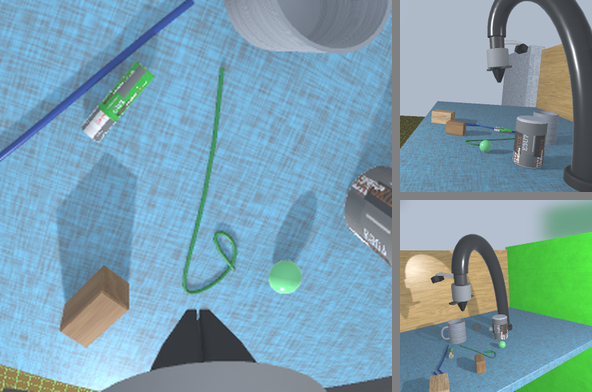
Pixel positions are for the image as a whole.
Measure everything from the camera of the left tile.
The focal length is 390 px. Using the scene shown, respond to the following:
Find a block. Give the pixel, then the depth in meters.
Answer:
(96, 307), 0.304 meters

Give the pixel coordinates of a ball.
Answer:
[285, 276]

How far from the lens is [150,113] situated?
297 mm

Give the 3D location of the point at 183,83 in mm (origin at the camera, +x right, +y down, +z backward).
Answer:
(-10, -87, -292)

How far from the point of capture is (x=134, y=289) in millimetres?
352

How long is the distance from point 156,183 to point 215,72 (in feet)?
0.33

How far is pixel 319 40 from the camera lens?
0.26m

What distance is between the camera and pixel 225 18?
0.28m

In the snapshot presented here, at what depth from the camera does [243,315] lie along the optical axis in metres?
0.38

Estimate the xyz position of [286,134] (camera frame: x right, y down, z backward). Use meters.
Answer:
(0.077, -0.052, -0.322)

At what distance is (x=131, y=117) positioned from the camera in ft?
0.97

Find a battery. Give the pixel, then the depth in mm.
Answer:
[117, 102], 272 mm

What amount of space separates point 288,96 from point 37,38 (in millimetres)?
205

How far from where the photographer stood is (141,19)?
27.0 cm

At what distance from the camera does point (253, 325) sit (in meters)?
0.39
